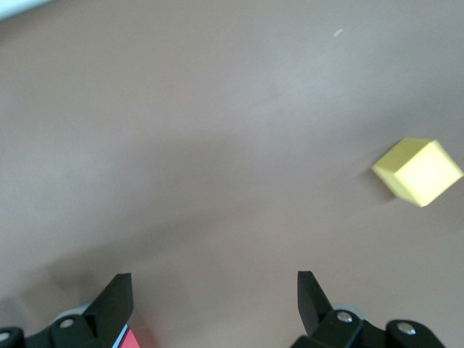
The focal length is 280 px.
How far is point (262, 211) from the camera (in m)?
0.418
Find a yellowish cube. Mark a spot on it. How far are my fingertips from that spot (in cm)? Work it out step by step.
Where the fingertips would meet: pixel (215, 277), depth: about 16.4 cm
Yellowish cube: pixel (416, 170), depth: about 35.0 cm
Ahead = object depth - fingertip depth = 35.0 - 16.4 = 18.6 cm
Right of the fingertips: about 24.1 cm
Down from the fingertips: about -6.6 cm
Total distance = sqrt(ahead^2 + right^2 + down^2) = sqrt(18.6^2 + 24.1^2 + (-6.6)^2) = 31.2 cm
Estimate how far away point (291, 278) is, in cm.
43.8
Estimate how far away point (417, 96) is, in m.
0.393
